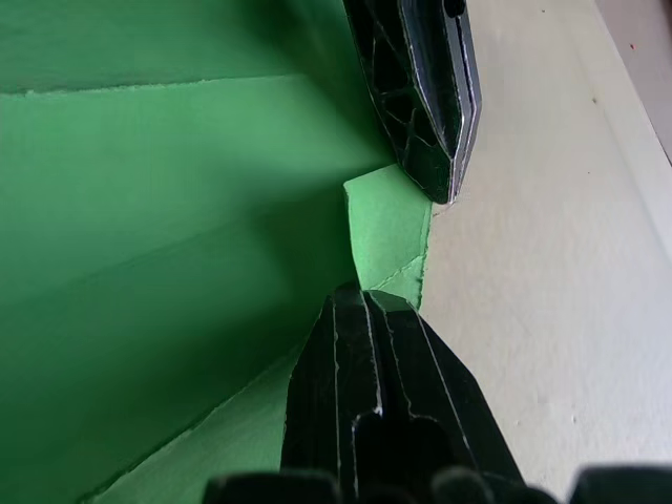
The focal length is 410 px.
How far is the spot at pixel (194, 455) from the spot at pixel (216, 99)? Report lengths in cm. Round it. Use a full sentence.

Measured in 3D, the distance from the spot at pixel (194, 455) to the spot at pixel (216, 99) is 8 cm.

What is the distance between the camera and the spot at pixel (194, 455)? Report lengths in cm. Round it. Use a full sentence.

The camera sees the spot at pixel (194, 455) at a depth of 8 cm.

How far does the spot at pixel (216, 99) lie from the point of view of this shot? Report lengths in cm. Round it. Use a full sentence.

The distance from the camera to the spot at pixel (216, 99) is 10 cm.

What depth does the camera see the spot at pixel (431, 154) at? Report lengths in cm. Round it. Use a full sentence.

The spot at pixel (431, 154) has a depth from the camera of 12 cm.

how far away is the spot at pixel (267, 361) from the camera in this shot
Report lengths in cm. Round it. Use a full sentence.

Relative to the camera, the spot at pixel (267, 361) sits at a depth of 9 cm.

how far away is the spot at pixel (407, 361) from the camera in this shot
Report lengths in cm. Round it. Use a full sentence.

The spot at pixel (407, 361) appears at a camera distance of 7 cm.

